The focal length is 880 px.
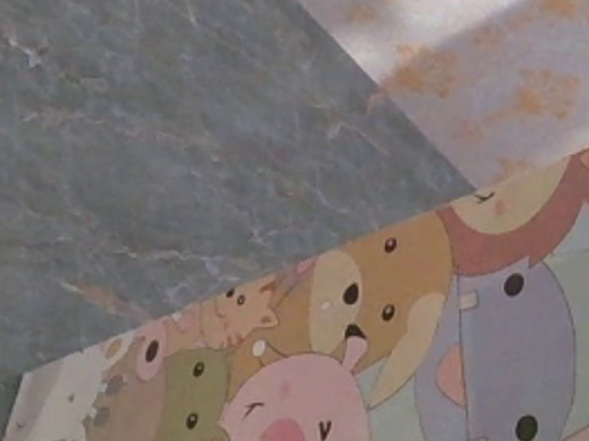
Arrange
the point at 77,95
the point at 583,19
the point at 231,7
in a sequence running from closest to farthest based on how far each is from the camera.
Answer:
the point at 77,95 → the point at 231,7 → the point at 583,19

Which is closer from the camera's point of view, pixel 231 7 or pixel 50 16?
pixel 50 16

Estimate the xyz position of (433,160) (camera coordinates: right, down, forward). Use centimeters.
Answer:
(11.1, -4.9, 72.3)

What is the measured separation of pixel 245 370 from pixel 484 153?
51.0 centimetres

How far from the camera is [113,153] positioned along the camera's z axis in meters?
0.45

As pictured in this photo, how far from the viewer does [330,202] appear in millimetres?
589

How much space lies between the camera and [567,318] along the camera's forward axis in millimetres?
200

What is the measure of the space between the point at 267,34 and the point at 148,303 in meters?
0.24

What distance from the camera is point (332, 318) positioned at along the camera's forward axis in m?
0.25

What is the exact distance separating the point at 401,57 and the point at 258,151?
7.13 inches

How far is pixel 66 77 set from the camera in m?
0.44

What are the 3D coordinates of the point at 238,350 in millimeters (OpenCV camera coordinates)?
(-18, 40, 275)

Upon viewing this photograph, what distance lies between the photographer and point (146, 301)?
43.5 cm

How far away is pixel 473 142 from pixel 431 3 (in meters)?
0.14

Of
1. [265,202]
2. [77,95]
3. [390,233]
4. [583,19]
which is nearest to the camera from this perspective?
[390,233]

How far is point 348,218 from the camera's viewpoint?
23.62 inches

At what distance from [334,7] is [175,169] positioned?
22.7 centimetres

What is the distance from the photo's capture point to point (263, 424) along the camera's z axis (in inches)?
9.95

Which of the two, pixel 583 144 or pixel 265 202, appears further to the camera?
pixel 583 144

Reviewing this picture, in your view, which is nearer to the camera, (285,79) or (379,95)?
(285,79)

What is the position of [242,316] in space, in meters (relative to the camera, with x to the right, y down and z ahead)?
(-0.017, 0.031, 0.282)

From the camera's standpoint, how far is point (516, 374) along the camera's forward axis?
7.96 inches

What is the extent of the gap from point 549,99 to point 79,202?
407 mm
